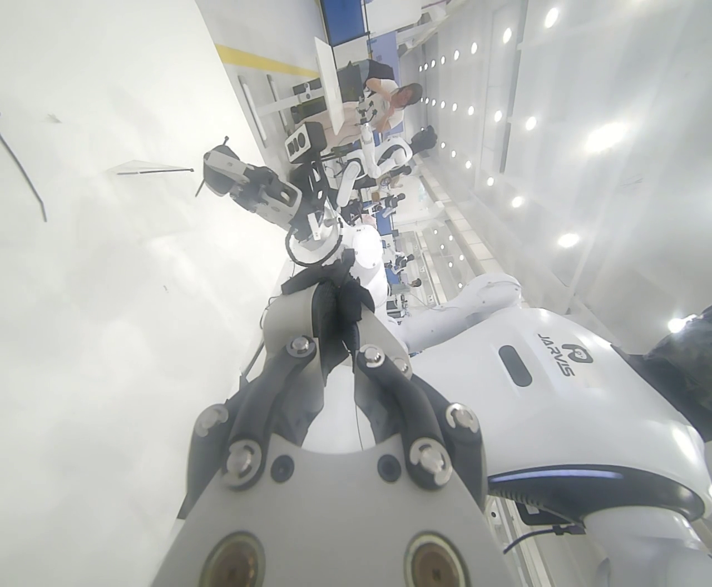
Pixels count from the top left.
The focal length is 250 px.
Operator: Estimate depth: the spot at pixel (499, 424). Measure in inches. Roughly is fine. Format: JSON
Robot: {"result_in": 13}
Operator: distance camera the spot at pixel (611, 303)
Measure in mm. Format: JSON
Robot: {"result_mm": 3412}
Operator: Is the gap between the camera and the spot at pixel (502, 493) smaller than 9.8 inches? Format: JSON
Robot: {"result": false}
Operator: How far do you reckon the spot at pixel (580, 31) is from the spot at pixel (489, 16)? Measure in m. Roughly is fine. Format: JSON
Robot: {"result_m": 1.91}
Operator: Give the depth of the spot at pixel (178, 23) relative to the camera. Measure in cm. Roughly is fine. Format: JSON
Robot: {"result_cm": 47}
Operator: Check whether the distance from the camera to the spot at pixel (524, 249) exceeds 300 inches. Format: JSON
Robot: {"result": false}
